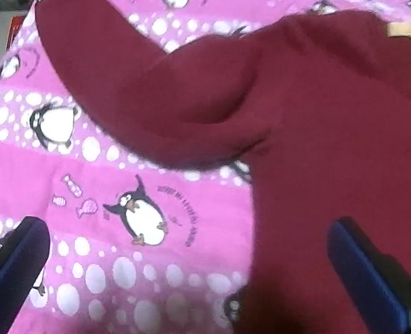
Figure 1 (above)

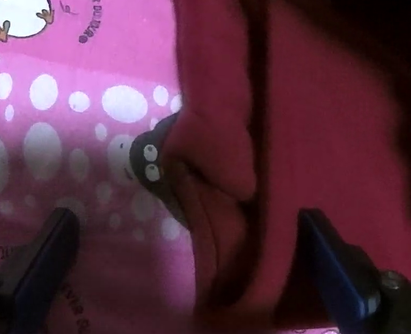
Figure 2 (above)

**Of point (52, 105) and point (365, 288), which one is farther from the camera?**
point (52, 105)

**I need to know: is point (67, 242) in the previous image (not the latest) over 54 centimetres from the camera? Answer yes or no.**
no

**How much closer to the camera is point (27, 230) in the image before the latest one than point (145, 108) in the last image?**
4.0 centimetres

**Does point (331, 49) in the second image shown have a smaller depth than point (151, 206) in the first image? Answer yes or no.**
yes

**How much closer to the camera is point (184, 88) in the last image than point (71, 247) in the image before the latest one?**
10.2 centimetres

